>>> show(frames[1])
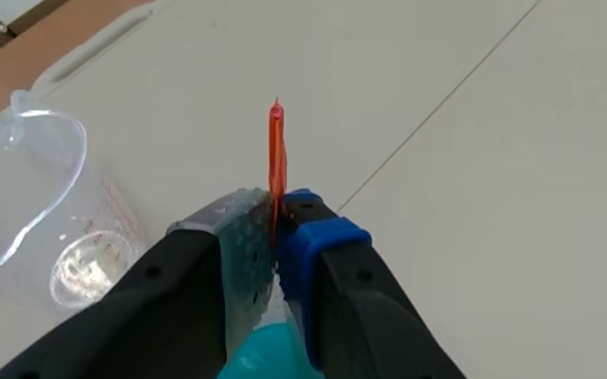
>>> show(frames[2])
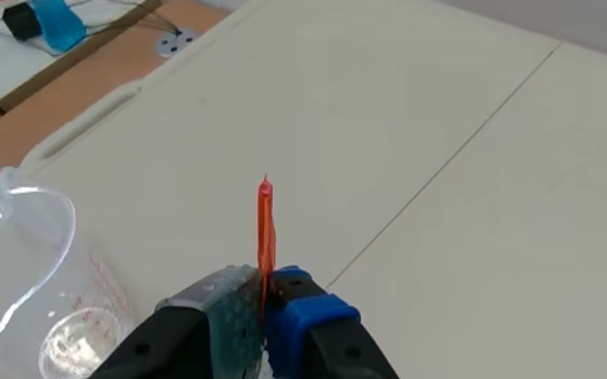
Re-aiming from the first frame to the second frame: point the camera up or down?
up

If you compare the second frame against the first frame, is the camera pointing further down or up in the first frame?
down

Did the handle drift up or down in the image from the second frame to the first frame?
up

